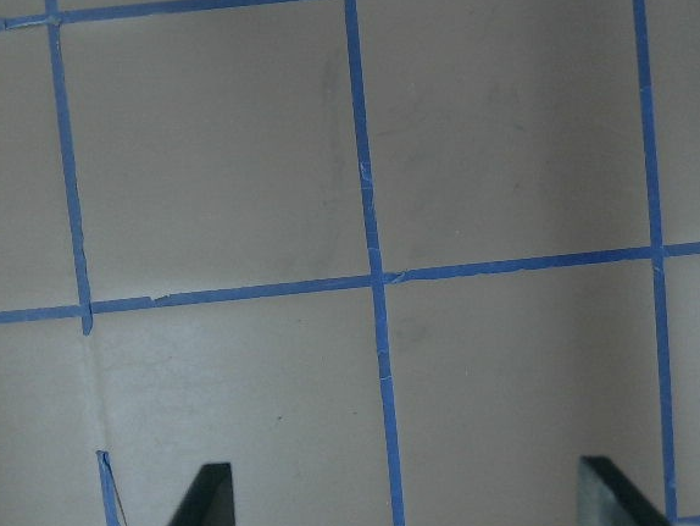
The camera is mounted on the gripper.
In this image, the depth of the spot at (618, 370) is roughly 48.1 centimetres.
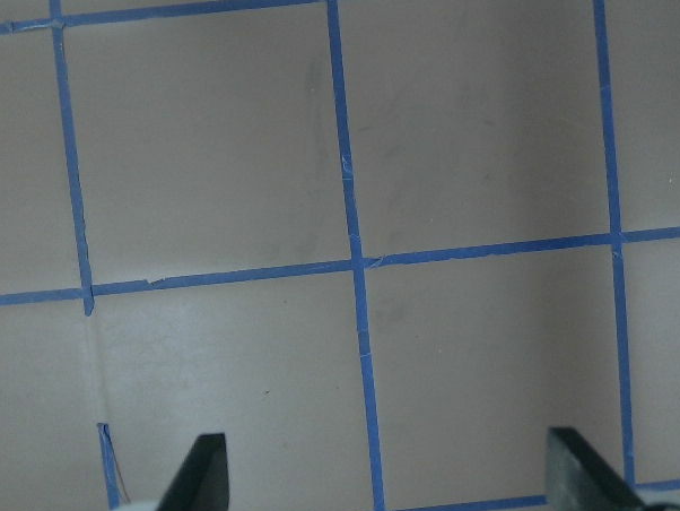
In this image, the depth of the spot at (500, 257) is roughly 47.9 centimetres.
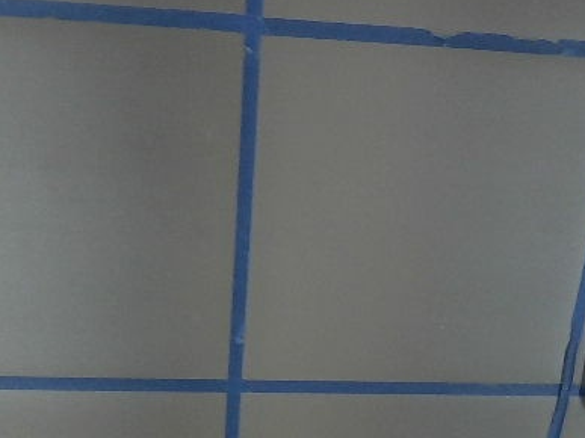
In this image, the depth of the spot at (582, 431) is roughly 51.3 centimetres.
